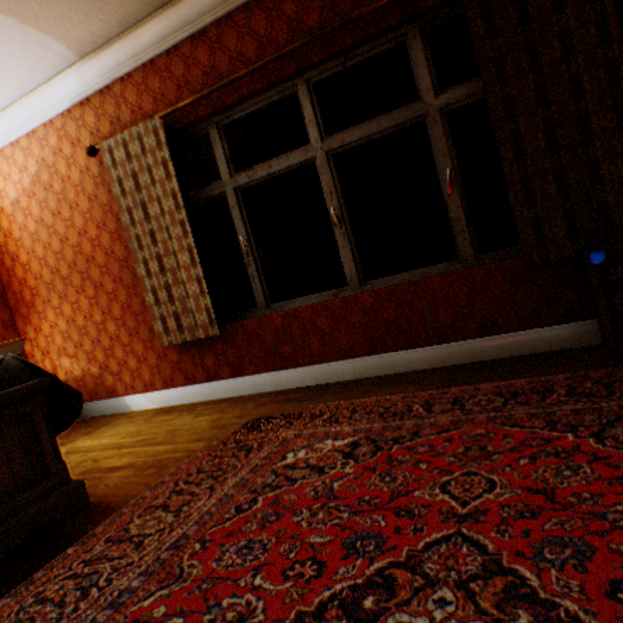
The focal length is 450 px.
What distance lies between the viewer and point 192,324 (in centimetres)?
403

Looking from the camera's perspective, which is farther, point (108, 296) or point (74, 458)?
point (108, 296)

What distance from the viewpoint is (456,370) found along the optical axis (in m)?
3.04

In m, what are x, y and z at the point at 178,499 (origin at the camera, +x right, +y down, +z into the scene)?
(-0.64, 0.91, 2.24)

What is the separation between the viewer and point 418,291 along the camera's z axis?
3.19 meters

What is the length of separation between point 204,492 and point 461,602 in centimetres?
142

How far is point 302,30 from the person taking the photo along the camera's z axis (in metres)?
3.16

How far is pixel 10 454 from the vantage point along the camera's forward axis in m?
2.30

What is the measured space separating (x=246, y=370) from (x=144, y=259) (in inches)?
53.9

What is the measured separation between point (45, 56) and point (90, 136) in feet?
2.24

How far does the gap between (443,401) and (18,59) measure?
4228 mm

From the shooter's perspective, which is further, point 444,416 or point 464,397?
point 464,397

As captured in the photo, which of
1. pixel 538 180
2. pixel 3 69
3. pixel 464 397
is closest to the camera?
pixel 464 397

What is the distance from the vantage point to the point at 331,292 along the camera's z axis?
3622mm

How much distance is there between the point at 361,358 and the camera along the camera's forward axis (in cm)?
349

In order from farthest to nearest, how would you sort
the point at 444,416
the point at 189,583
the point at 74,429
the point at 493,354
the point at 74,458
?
1. the point at 74,429
2. the point at 74,458
3. the point at 493,354
4. the point at 444,416
5. the point at 189,583

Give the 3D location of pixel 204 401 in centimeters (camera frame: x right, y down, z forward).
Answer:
(-98, 83, 421)

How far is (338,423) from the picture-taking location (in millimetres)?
2612

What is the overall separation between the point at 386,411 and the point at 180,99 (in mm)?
2998

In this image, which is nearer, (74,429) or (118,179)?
(118,179)

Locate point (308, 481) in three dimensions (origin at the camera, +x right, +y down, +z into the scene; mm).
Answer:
(-12, 765, 2050)

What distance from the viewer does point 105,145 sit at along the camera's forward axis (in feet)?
13.1

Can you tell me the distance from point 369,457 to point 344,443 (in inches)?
9.9
